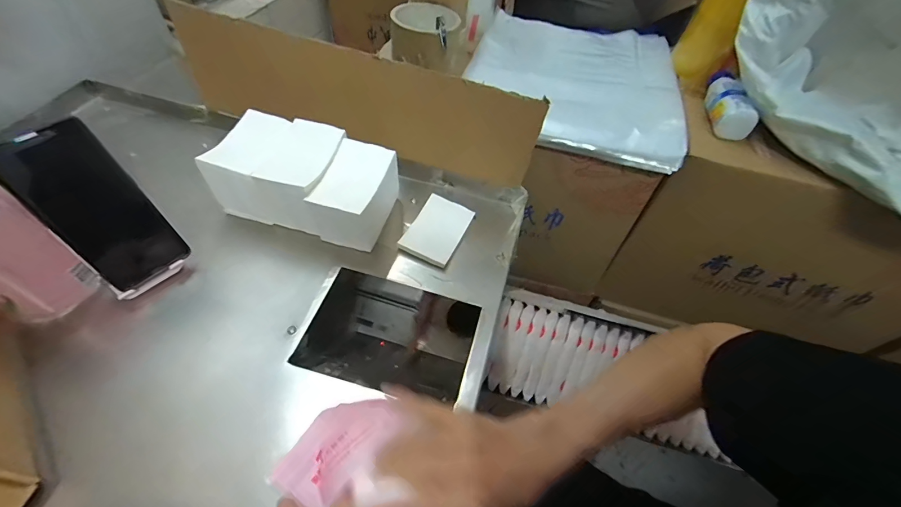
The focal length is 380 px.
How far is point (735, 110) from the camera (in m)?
0.546
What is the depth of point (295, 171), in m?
0.419
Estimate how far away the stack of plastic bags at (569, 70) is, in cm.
65.4
